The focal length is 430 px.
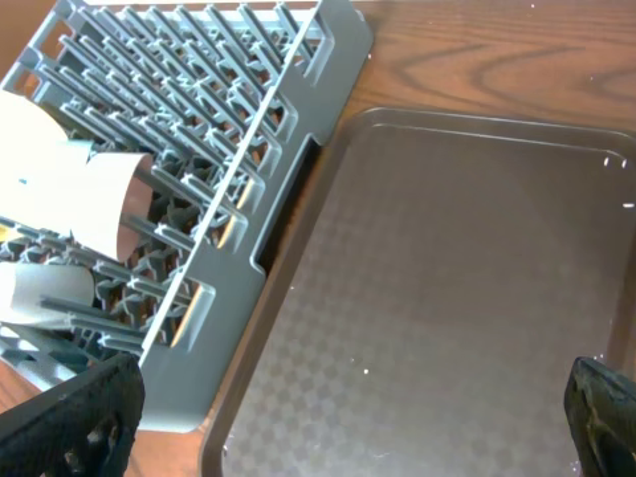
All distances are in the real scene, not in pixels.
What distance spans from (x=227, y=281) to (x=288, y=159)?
133 millimetres

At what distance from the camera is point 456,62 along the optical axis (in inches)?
17.49

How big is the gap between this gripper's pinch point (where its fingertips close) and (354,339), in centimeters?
29.0

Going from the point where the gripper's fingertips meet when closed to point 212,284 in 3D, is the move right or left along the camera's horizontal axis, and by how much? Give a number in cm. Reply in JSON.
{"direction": "left", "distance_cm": 9.9}

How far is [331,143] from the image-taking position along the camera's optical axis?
1.529 feet

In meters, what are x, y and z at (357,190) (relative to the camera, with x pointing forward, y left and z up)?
(0.435, -0.041, 0.049)

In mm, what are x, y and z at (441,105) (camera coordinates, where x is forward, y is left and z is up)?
(433, -128, 137)

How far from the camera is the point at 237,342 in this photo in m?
0.425

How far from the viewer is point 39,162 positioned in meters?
0.543

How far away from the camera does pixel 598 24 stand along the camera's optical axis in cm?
39.0

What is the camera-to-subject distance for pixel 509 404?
308 millimetres

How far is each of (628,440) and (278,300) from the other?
365mm

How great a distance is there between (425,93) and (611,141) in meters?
0.183

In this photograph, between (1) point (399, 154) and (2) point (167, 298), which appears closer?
(2) point (167, 298)

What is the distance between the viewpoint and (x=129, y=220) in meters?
0.422

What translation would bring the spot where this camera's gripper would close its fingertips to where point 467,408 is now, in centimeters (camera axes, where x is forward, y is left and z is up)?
(22.5, -10.7, -9.5)

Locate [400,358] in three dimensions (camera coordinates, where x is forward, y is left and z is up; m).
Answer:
(0.355, -0.070, -0.100)

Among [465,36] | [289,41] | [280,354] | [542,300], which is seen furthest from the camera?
[289,41]

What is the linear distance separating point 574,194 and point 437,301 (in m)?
0.144

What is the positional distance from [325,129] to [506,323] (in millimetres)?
269

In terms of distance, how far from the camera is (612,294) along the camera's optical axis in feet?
0.997

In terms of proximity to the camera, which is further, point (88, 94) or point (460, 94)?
point (88, 94)

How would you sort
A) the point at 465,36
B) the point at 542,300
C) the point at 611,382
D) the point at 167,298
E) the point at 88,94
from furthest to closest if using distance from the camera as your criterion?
1. the point at 88,94
2. the point at 465,36
3. the point at 167,298
4. the point at 542,300
5. the point at 611,382

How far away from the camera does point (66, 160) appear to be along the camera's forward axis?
49.0 centimetres

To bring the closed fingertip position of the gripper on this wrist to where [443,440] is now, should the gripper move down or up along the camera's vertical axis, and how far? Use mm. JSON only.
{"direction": "down", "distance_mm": 119}

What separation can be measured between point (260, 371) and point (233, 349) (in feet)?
0.119
